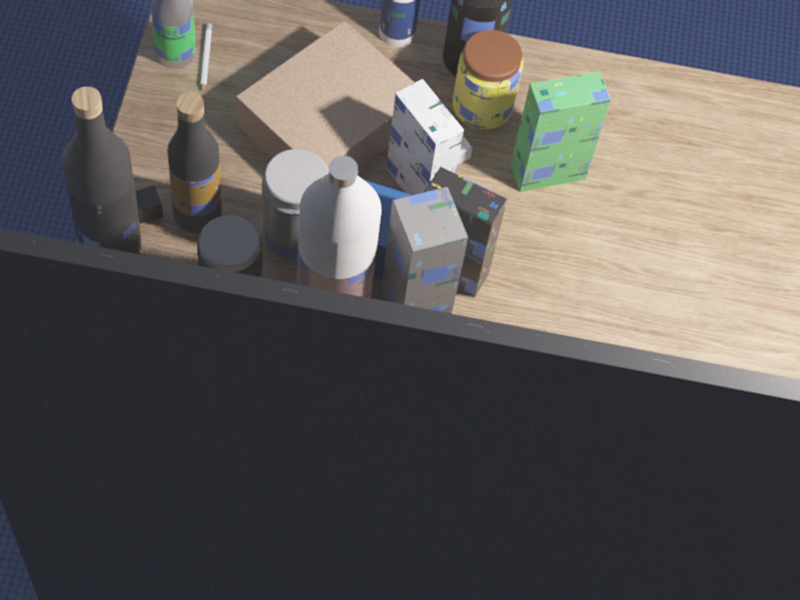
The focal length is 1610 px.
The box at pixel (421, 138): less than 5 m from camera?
Yes.

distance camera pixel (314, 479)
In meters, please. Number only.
1.66

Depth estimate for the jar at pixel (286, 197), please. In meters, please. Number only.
1.86

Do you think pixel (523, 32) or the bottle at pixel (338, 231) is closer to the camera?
bottle at pixel (338, 231)

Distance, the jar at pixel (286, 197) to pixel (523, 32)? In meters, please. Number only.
1.36

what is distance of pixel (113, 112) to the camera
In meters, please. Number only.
2.95

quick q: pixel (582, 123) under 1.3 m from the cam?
No.

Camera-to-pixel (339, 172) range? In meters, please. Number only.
1.67

